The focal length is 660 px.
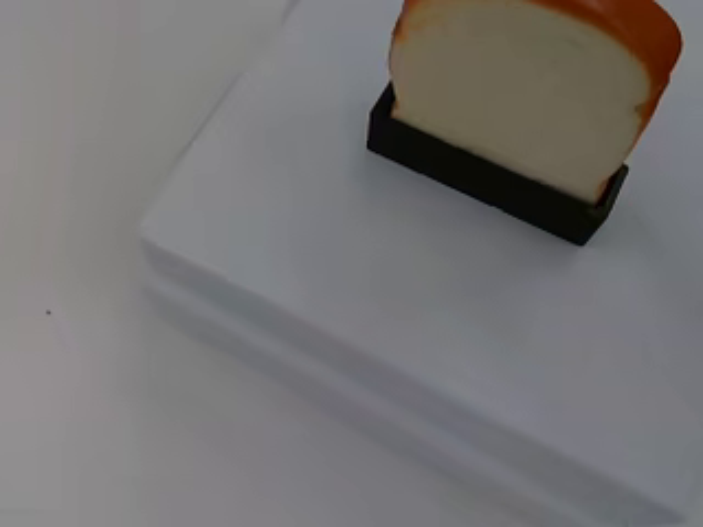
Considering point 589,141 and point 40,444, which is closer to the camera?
point 589,141

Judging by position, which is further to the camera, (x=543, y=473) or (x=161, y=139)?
(x=161, y=139)

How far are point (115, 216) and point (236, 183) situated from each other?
0.14 metres

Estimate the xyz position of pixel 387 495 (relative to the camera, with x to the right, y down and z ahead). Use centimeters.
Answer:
(1.8, 12.9, 37.2)

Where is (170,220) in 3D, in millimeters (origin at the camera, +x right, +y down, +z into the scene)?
(-91, -21, 329)

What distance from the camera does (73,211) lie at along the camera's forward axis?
44.1 cm

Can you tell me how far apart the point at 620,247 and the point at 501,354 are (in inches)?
3.25

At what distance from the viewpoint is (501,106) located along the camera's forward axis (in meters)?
0.28

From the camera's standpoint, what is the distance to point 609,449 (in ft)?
0.96

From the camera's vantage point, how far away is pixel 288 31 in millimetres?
377

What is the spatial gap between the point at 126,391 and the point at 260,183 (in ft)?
0.51

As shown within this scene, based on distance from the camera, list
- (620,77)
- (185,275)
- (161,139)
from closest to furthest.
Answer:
(620,77), (185,275), (161,139)

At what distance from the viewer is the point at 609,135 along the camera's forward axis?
0.27 meters

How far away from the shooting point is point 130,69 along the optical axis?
483mm

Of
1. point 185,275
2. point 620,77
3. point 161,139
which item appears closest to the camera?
point 620,77

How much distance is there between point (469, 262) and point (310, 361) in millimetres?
98

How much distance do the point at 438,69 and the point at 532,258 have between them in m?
0.10

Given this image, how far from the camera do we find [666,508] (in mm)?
285

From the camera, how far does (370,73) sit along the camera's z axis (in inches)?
14.40

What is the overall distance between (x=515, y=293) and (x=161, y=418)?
0.22 m

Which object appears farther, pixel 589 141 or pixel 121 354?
pixel 121 354

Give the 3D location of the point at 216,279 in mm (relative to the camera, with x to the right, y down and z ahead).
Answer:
(-67, 8, 325)

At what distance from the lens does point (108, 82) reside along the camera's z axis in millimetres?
479
